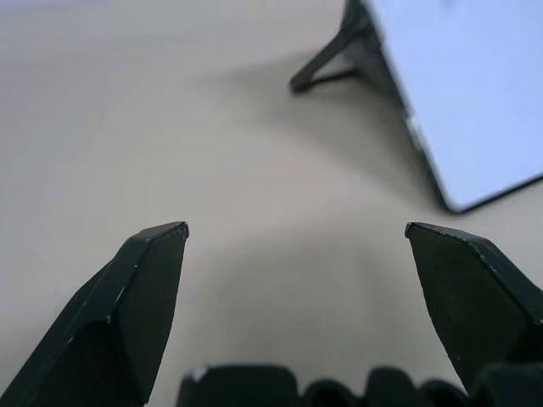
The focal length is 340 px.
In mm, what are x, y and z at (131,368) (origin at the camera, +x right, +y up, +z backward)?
(-27, -32, -64)

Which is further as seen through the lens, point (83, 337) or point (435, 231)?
point (435, 231)

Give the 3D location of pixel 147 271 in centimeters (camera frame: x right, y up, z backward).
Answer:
(-2.6, -1.4, -7.1)

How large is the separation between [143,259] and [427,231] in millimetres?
74

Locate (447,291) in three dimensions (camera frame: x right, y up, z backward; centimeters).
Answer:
(4.3, -2.1, -8.2)

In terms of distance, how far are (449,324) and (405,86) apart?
0.140 m

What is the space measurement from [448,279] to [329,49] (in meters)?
0.173

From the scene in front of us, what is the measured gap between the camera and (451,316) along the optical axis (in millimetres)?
80

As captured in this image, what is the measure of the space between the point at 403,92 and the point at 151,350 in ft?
0.564

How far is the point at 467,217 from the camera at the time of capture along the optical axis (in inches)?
6.84

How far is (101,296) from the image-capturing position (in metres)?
0.062

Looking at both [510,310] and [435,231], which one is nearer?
[510,310]

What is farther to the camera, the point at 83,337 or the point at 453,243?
the point at 453,243

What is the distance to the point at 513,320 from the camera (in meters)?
0.061

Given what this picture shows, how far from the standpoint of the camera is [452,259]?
3.15 inches

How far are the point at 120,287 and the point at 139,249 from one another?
11mm

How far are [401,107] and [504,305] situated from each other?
139 mm

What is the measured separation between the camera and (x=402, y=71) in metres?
0.182

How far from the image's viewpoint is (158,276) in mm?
77

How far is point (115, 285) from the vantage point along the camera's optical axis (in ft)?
0.208

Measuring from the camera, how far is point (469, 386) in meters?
0.072
